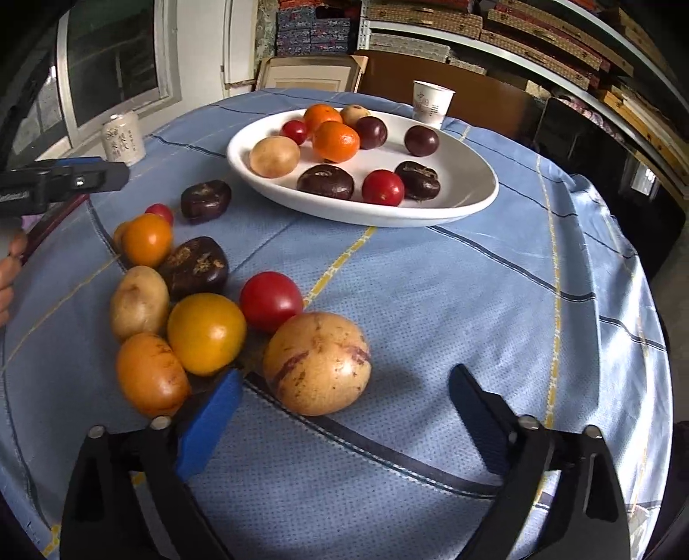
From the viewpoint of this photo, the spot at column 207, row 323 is 9.7 centimetres away.
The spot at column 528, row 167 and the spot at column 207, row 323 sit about 52.3 centimetres from each other.
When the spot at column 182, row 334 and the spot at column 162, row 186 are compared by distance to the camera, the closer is the spot at column 182, row 334.
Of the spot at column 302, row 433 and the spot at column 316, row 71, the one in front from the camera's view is the spot at column 302, row 433.
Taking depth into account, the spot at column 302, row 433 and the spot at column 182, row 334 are 6.7 centimetres apart.
